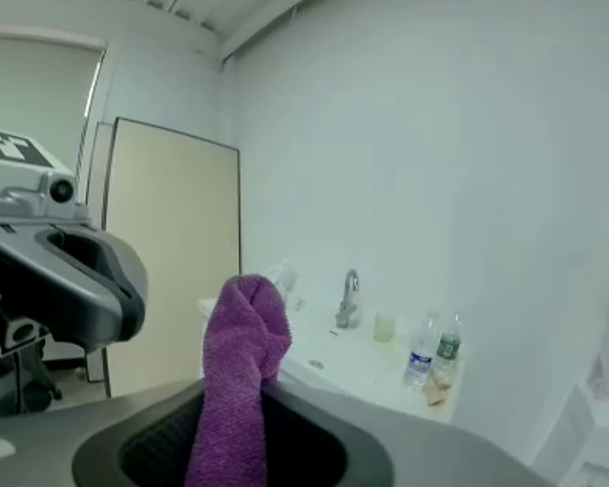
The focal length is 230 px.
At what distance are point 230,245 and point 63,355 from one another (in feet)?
5.323

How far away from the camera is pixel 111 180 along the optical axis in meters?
1.029

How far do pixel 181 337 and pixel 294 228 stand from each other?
959 mm

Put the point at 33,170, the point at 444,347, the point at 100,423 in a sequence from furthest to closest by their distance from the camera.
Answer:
the point at 444,347 > the point at 33,170 > the point at 100,423

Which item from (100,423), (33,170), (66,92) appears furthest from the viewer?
(66,92)

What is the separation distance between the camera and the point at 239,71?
71.25 inches

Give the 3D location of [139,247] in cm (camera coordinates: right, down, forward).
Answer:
(-92.4, 0.8, 112.5)

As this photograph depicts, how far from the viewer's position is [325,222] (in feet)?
4.027

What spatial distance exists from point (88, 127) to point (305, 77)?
1.477 metres

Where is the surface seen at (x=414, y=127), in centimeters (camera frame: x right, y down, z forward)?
(48.5, -49.5, 97.3)

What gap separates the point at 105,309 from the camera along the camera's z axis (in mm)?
69

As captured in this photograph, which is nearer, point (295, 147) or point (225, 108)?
point (295, 147)

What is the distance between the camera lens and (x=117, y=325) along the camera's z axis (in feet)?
0.238

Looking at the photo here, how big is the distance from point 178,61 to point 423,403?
2.609 m

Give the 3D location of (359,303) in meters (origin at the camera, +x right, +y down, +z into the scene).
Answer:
(0.257, 0.269, 1.072)

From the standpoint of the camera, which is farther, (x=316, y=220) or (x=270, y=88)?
(x=270, y=88)

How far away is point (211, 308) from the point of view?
976 mm

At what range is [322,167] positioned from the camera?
1.256m

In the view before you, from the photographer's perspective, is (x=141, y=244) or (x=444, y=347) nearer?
(x=444, y=347)

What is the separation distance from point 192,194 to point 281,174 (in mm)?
595

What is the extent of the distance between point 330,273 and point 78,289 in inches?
45.22

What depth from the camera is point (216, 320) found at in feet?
0.346

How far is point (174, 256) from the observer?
127.9 centimetres
